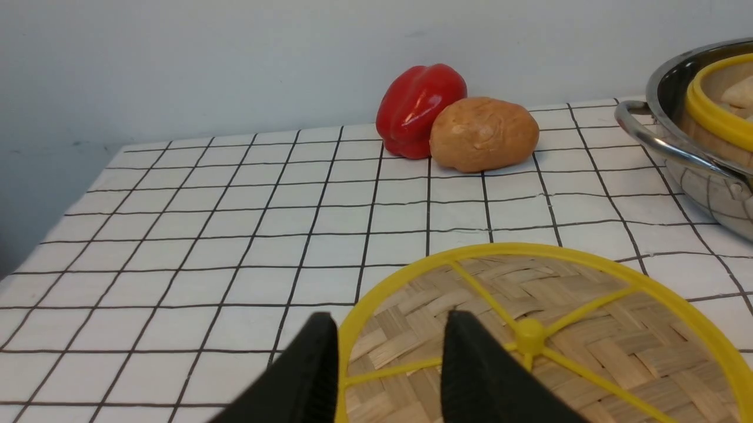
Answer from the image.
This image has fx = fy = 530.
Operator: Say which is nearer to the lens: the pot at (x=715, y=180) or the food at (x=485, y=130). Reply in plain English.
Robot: Measured from the camera, the closer of the pot at (x=715, y=180) and the food at (x=485, y=130) is the pot.
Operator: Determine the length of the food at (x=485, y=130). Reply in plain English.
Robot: The overall length of the food at (x=485, y=130) works out to 0.086 m.
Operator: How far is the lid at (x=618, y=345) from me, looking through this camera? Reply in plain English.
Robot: Along the camera's viewing axis, the lid at (x=618, y=345) is 0.268 m out.
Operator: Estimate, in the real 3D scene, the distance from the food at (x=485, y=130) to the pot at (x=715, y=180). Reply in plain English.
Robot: The segment joining the food at (x=485, y=130) and the pot at (x=715, y=180) has a length of 0.159 m.
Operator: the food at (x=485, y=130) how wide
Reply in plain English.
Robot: The physical width of the food at (x=485, y=130) comes out to 0.058 m.
